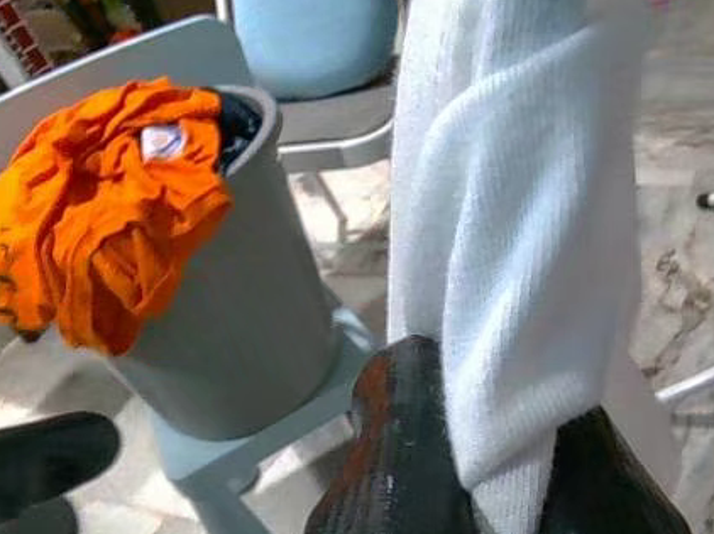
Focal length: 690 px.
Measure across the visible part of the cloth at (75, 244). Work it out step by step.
Actual span: about 26.4 cm
Edge pixels: (21, 332), (173, 86)
Apparent span = sqrt((173 - 21)^2 + (332 - 86)^2) = 289 px
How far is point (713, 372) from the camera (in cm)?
93.3
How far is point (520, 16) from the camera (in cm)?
6.3
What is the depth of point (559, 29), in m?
0.063
